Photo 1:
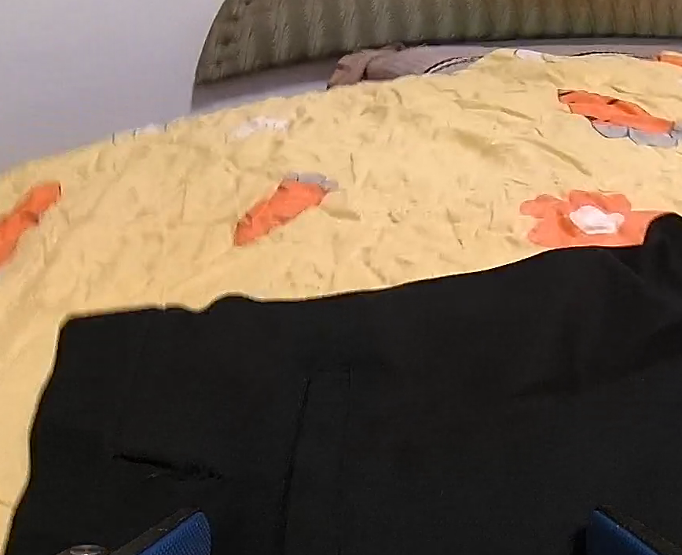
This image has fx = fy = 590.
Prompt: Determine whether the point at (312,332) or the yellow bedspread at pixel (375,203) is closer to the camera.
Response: point at (312,332)

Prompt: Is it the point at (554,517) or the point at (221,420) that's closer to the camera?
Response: point at (554,517)

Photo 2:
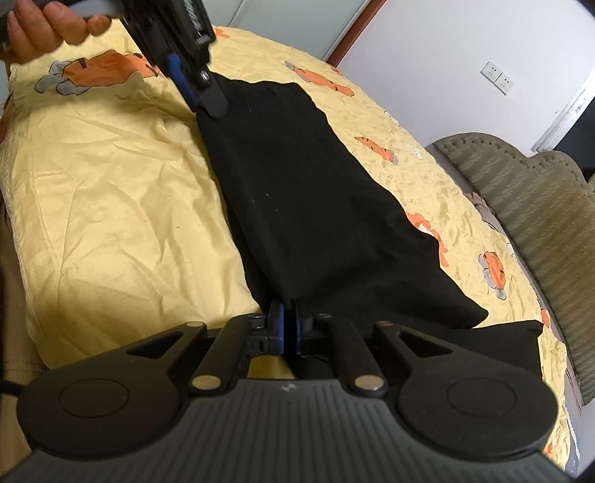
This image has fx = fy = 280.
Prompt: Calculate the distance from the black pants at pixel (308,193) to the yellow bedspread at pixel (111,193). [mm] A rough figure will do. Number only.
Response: 146

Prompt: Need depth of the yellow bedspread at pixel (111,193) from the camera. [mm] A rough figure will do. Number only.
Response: 145

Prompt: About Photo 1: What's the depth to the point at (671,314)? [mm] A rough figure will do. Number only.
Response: 206

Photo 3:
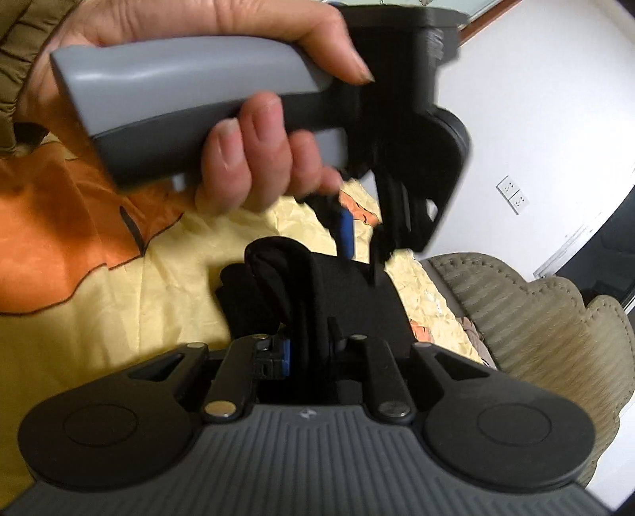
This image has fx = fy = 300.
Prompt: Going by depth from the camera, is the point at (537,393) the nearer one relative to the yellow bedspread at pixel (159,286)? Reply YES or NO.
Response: YES

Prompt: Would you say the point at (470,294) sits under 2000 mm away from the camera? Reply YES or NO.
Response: YES

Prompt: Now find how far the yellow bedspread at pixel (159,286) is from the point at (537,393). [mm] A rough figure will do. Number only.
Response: 148

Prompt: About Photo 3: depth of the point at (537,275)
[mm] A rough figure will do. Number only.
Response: 1111

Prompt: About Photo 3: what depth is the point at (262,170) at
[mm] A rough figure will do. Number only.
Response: 107

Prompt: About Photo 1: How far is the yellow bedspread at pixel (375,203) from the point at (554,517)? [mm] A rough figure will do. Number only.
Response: 264

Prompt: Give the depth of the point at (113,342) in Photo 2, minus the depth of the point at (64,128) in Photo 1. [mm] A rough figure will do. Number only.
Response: -1162

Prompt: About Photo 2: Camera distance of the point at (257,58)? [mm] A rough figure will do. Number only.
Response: 465

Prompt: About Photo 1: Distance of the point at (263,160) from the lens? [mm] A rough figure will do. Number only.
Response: 488

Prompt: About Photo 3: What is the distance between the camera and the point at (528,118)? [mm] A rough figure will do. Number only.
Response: 1067

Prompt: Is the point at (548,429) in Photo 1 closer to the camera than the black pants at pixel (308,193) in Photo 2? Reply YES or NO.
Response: YES

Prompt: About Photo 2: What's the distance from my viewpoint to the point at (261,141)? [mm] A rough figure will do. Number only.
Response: 227

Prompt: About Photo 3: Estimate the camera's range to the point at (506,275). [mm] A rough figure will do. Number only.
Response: 1149

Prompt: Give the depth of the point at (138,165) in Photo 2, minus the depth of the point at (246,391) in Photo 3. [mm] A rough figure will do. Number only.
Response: 105

